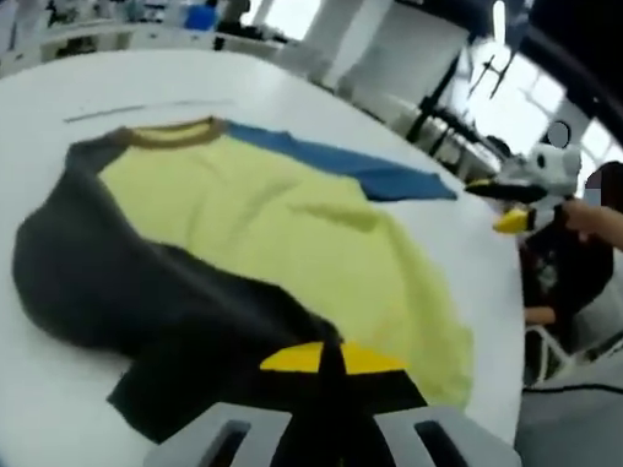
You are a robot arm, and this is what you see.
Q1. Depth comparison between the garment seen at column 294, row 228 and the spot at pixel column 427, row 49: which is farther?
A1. The spot at pixel column 427, row 49

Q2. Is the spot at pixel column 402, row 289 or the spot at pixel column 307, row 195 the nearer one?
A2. The spot at pixel column 402, row 289

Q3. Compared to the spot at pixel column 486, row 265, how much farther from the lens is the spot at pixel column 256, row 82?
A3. About 24.7 cm

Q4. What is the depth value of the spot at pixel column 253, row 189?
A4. About 22.3 cm

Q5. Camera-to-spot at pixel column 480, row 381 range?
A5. About 15.6 cm

